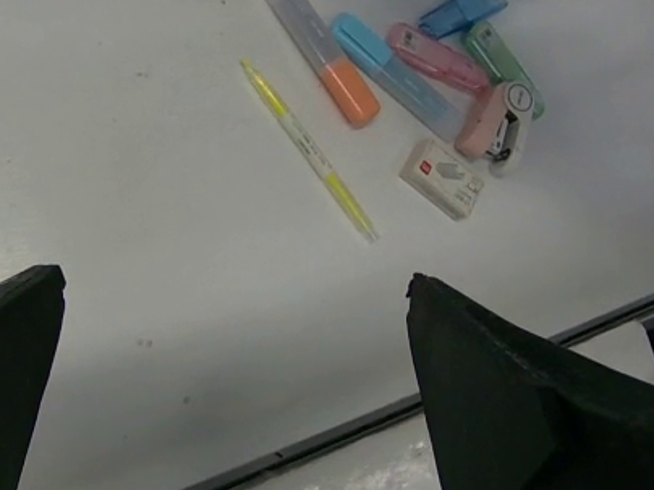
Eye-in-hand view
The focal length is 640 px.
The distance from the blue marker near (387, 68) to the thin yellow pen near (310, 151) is 8 centimetres.
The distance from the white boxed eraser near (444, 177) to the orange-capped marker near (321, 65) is 11 centimetres.
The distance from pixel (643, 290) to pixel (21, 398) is 51 centimetres.
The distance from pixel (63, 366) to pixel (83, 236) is 7 centimetres.
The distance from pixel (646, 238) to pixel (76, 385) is 45 centimetres.
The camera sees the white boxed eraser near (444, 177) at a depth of 44 centimetres.
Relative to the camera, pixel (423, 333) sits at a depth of 14 centimetres.
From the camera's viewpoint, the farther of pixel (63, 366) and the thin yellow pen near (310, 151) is the thin yellow pen near (310, 151).
